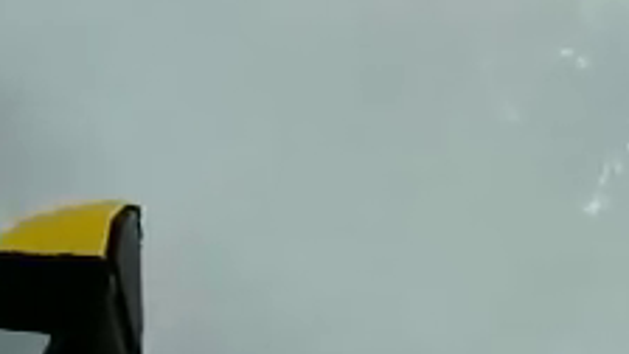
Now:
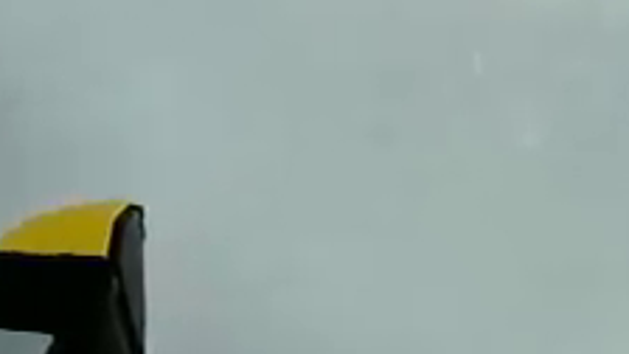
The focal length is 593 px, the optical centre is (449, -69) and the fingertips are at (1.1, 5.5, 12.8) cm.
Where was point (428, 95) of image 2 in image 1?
[410, 83]
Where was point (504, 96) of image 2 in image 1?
[483, 84]
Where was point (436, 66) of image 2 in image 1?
[417, 55]
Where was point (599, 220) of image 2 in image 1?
[579, 204]
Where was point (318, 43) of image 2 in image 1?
[303, 32]
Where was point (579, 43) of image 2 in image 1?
[553, 31]
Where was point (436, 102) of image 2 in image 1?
[418, 90]
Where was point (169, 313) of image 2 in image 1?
[169, 314]
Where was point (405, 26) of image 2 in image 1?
[386, 16]
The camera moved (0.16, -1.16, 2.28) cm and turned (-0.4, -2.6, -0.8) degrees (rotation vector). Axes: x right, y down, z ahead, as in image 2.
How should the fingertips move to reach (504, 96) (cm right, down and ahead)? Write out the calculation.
Same point in image 1: (483, 84)
Lens distortion: too large to triangulate
Estimated depth ≈ 32.4 cm
Right of the camera ≈ 3.1 cm
Down from the camera ≈ 9.3 cm
Offset = (right, down, depth) - fingertips = (3.1, 9.3, 32.4) - (1.1, 5.5, 12.8) = (2.0, 3.8, 19.6) cm
Between the fingers? no
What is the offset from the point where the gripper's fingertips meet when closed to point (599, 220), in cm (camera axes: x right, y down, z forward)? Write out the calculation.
Same point in image 1: (579, 204)
Lens distortion: too large to triangulate
Estimated depth ≈ 24.8 cm
Right of the camera ≈ 7.0 cm
Down from the camera ≈ 13.6 cm
Offset = (right, down, depth) - fingertips = (7.0, 13.6, 24.8) - (1.1, 5.5, 12.8) = (5.9, 8.1, 12.0) cm
Between the fingers? no
